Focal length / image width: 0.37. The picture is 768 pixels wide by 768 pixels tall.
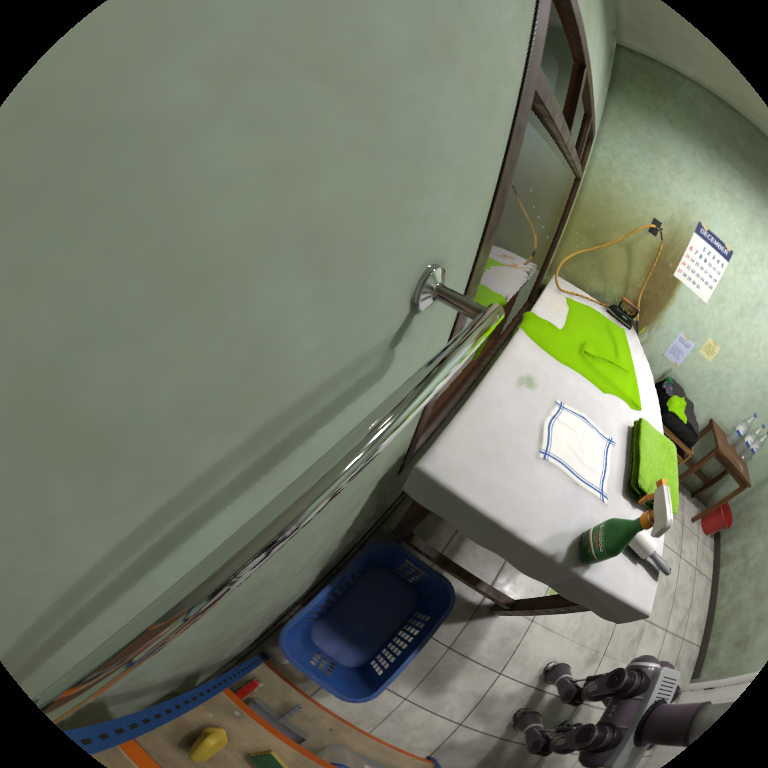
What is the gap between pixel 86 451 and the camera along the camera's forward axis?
71 millimetres

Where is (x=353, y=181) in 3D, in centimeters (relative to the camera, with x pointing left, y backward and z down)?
(1.5, -11.8, -10.1)

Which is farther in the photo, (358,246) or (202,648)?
(202,648)

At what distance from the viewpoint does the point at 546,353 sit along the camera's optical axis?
860 mm

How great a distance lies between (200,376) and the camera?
11.3 centimetres

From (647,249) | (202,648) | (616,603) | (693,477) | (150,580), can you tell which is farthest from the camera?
(693,477)

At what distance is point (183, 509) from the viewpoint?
141 mm

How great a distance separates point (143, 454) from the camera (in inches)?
3.94

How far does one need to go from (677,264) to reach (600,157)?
762 millimetres

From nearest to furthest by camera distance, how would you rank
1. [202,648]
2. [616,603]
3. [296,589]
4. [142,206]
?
[142,206], [202,648], [616,603], [296,589]

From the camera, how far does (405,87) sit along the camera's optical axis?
0.092 metres

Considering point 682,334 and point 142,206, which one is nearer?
point 142,206

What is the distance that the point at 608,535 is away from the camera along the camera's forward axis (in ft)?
1.213

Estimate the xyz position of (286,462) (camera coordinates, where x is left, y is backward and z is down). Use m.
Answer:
(0.082, -0.224, 0.066)

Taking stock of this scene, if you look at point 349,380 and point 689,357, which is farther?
point 689,357

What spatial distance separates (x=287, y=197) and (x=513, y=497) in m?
0.599

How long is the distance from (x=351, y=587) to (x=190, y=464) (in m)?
1.158

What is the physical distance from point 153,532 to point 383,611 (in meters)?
1.160

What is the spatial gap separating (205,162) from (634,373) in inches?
53.79

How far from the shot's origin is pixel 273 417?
0.582 feet

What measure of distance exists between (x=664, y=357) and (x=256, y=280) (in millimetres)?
2227

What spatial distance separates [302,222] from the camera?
112mm

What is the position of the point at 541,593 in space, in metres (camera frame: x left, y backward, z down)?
(-0.763, -0.970, 1.015)
